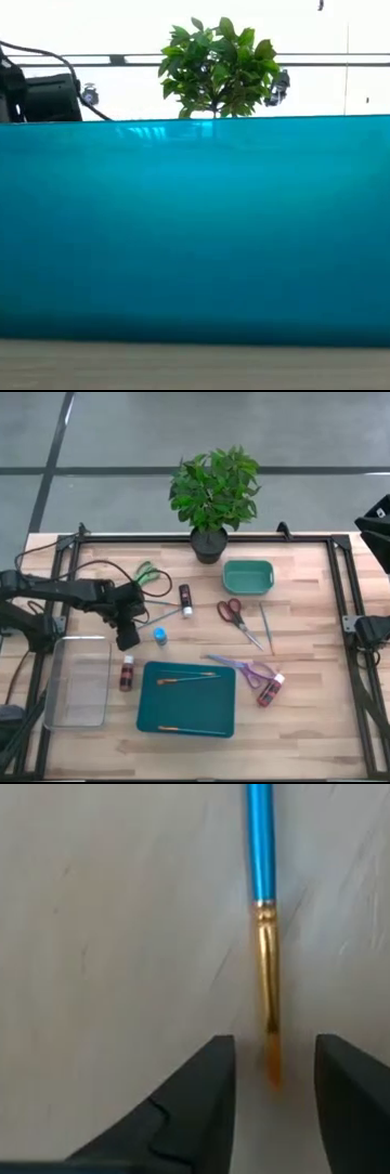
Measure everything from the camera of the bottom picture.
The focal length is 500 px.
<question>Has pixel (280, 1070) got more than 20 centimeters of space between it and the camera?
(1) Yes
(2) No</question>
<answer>(2) No</answer>
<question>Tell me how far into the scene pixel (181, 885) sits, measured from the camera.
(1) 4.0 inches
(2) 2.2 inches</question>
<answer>(1) 4.0 inches</answer>
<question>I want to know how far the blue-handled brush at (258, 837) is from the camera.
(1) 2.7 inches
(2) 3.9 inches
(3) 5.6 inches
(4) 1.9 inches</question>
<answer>(2) 3.9 inches</answer>
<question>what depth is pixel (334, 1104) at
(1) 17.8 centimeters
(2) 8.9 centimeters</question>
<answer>(2) 8.9 centimeters</answer>
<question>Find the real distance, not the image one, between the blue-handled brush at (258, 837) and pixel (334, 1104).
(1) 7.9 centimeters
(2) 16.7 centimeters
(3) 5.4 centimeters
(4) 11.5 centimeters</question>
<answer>(3) 5.4 centimeters</answer>
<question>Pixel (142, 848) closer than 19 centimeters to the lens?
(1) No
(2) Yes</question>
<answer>(2) Yes</answer>
